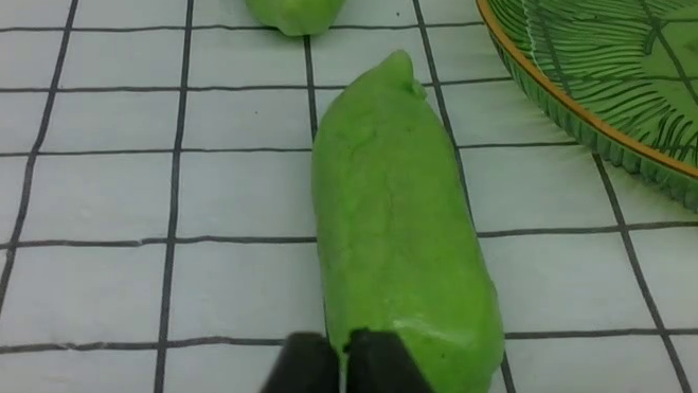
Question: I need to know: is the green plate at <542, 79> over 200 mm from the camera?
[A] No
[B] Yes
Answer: B

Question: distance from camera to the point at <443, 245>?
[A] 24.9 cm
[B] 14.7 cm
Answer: A

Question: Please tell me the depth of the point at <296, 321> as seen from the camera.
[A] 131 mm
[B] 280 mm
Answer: B

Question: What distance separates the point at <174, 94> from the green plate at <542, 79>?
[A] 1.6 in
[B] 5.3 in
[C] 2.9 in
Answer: B

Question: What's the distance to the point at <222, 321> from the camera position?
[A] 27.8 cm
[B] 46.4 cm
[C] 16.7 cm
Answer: A

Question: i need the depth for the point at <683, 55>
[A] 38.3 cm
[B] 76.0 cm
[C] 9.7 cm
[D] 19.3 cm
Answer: A

